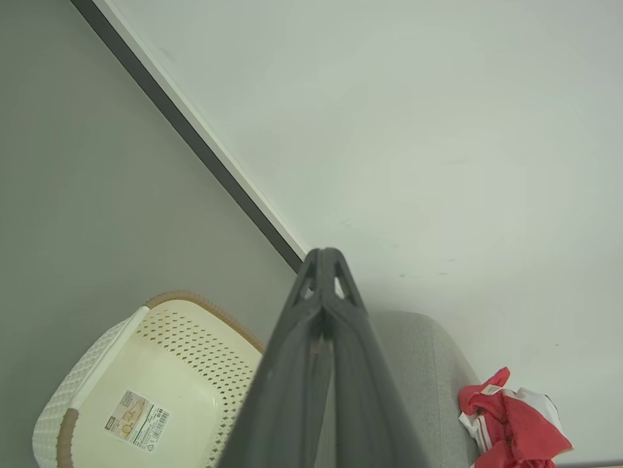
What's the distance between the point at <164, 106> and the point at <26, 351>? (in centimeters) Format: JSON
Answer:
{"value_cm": 47.3}
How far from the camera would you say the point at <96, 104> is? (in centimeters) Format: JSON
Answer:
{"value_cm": 55.8}
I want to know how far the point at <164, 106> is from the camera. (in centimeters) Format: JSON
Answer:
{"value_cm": 62.5}
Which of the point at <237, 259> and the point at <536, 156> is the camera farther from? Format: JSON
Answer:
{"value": "point at <237, 259>"}
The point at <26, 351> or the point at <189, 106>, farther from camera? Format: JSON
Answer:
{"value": "point at <189, 106>"}
